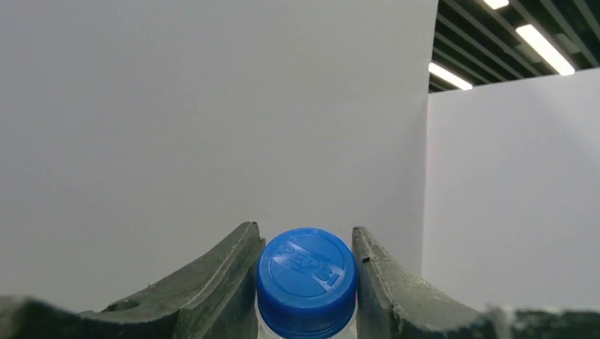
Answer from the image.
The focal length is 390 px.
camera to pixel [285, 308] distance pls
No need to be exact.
10 cm.

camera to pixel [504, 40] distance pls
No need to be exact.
283 cm.

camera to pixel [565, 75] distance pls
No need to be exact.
67 cm.

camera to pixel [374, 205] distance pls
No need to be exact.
73 cm.

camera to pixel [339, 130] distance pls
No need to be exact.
68 cm.

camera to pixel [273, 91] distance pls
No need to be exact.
60 cm.

